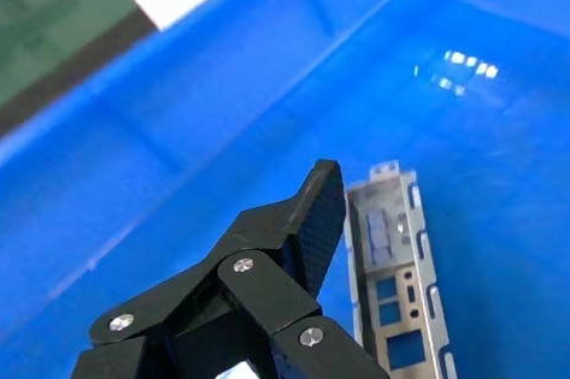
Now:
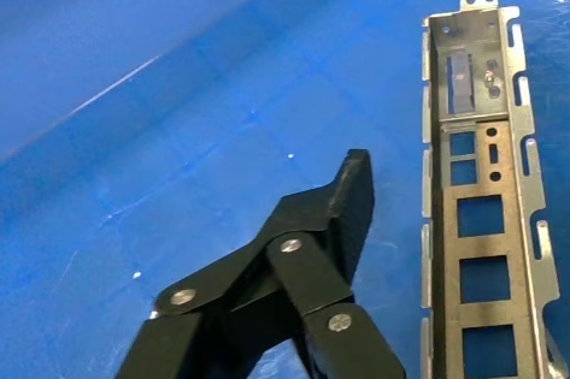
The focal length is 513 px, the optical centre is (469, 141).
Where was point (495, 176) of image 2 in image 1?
[414, 313]
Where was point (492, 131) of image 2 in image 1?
[408, 275]
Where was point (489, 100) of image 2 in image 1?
[403, 248]
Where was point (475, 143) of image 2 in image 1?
[396, 286]
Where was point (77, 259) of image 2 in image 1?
out of view
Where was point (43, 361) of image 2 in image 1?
out of view
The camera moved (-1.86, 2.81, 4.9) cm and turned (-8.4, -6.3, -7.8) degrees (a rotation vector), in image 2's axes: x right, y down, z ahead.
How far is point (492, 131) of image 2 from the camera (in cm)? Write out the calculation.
Same point in image 1: (408, 275)
Lens distortion: small
Without the rotation = (408, 275) rotated by (8.4, 6.3, 7.8) degrees = (453, 191)
Disparity in y = 191 - 131 = 60 px
Pixels from centre = 191 - 141 = 50 px
Depth = (focal length * move down - pixels from centre * move ahead) / disparity = (513 * 2.81 - 50 * 4.9) / 60 = (1441.53 - 245) / 60 = 1196.53 / 60 = 19.9 cm
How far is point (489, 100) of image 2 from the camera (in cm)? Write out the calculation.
Same point in image 1: (403, 248)
Lens distortion: small
Without the rotation = (403, 248) rotated by (8.4, 6.3, 7.8) degrees = (452, 165)
Disparity in y = 165 - 100 = 65 px
Pixels from centre = 165 - 141 = 24 px
Depth = (focal length * move down - pixels from centre * move ahead) / disparity = (513 * 2.81 - 24 * 4.9) / 65 = (1441.53 - 117.6) / 65 = 1323.93 / 65 = 20.4 cm
